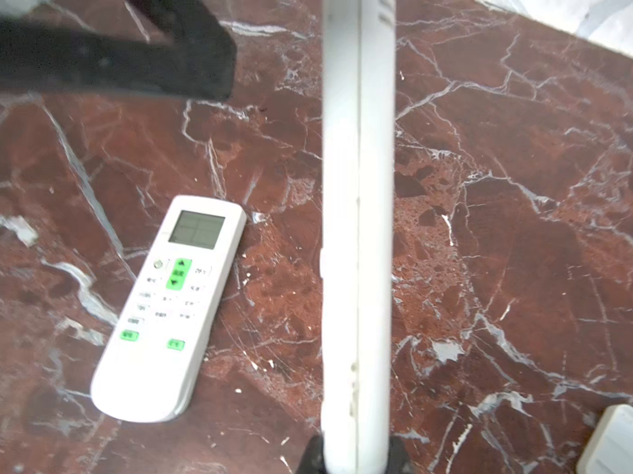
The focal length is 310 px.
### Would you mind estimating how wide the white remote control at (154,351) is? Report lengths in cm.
About 5.7 centimetres across.

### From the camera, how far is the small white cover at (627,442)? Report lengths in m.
Depth: 0.188 metres.

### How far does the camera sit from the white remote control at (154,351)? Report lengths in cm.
Around 19.2 centimetres.

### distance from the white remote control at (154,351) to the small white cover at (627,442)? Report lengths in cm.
Roughly 29.7 centimetres in a straight line.

